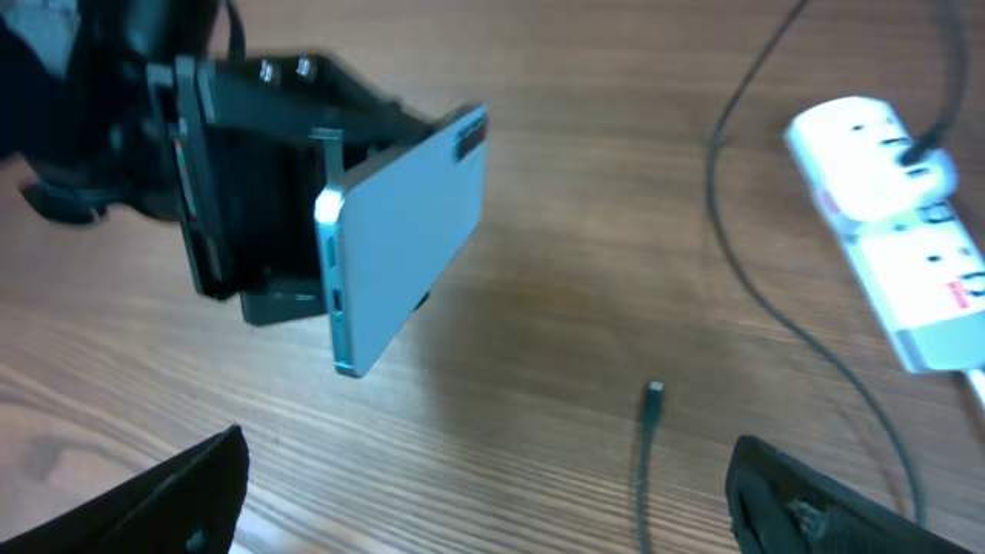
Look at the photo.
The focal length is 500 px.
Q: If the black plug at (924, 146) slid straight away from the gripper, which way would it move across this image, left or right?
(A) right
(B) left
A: (A) right
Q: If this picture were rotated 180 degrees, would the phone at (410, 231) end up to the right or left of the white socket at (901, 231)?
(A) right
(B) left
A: (A) right
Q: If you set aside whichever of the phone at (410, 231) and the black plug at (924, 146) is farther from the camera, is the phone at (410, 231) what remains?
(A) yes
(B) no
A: (A) yes
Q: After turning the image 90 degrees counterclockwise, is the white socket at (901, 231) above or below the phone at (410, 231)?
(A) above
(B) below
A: (A) above
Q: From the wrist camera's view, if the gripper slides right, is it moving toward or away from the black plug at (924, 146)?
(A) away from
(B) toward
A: (B) toward
